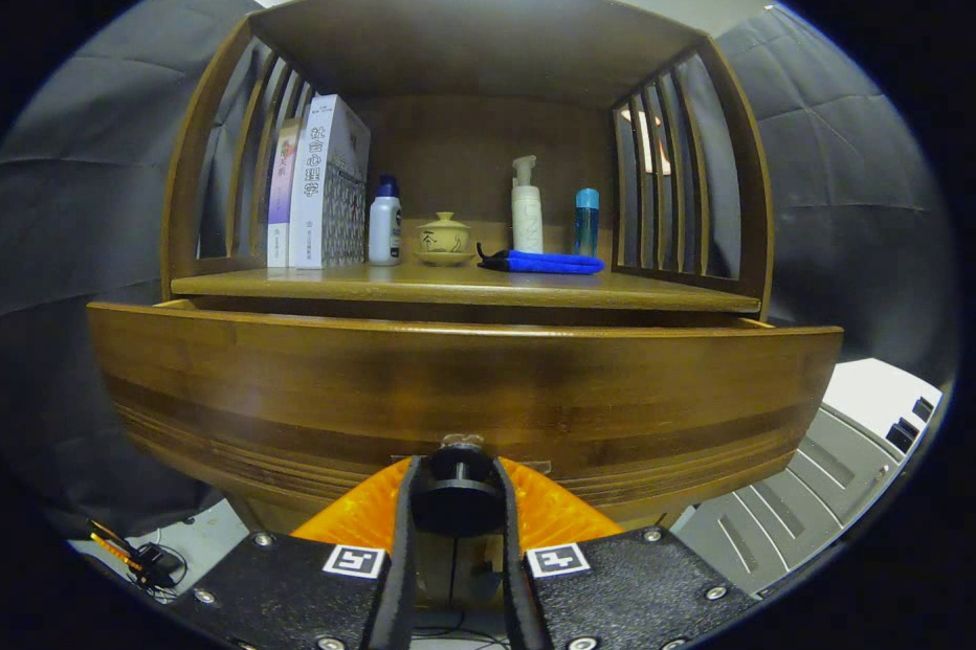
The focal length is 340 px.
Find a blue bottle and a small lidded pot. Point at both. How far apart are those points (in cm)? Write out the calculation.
Blue bottle: at (586, 220), depth ≈ 44.9 cm
Small lidded pot: at (444, 239), depth ≈ 40.2 cm
Offset across the image ≈ 20.9 cm
Depth offset = 44.9 - 40.2 = 4.7 cm
Total distance = √(offset across the image² + depth offset²) = √(20.9² + 4.7²) = 21.4 cm
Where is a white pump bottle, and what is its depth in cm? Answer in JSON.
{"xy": [526, 206], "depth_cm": 43.2}
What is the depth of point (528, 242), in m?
0.436
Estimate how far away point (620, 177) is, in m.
0.473
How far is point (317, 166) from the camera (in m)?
0.303
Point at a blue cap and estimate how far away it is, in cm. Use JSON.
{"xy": [389, 186], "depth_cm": 38.1}
